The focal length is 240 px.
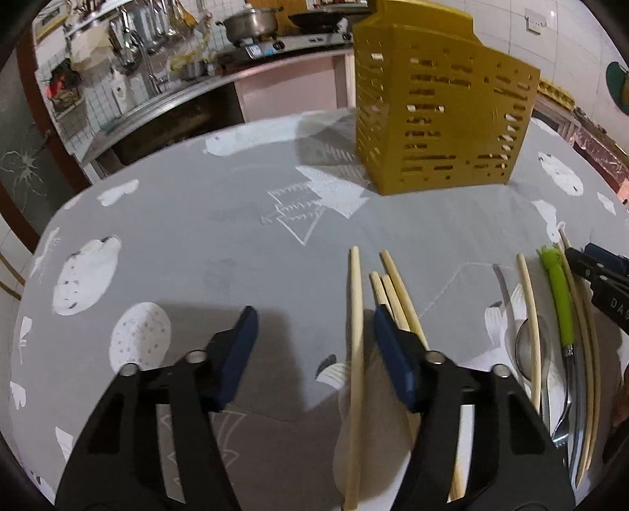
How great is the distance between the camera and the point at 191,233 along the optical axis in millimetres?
174

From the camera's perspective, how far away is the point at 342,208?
0.17 metres

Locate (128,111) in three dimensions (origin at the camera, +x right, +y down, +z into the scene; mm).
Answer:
(-890, -666, 759)

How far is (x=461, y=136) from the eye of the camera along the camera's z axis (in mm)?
145

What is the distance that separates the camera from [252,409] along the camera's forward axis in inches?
3.91

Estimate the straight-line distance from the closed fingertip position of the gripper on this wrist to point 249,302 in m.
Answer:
0.04

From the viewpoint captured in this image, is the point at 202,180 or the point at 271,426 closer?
the point at 271,426

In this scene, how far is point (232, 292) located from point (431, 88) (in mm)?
180

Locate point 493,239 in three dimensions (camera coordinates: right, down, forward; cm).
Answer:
(13.3, -0.8, 14.5)

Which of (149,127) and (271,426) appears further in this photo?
(149,127)

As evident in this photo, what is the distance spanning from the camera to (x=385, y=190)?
0.590 ft

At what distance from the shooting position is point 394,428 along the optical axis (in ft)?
0.29

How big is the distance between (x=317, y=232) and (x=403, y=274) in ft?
0.20

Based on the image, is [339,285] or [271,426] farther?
[339,285]

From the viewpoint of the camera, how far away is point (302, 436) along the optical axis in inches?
3.54

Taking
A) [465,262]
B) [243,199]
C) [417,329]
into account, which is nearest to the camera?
[417,329]

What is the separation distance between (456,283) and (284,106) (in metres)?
1.06

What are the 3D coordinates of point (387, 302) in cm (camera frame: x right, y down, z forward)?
(4.0, 2.8, 12.7)

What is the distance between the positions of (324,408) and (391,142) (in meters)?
0.17

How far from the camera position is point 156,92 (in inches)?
32.26

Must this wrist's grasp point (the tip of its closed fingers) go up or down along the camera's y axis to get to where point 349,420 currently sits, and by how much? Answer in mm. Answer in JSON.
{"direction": "down", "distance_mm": 45}

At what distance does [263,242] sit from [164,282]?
0.08 metres

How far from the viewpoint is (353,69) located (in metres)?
0.97

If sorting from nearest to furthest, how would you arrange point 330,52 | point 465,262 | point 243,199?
point 465,262 < point 243,199 < point 330,52

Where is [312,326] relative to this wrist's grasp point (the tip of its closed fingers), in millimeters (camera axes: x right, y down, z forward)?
(-1, 5, -6)

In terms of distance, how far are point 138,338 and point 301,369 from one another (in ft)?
0.36

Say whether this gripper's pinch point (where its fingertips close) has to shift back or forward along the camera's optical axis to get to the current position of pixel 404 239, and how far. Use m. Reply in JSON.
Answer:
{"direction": "forward", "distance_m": 0.023}
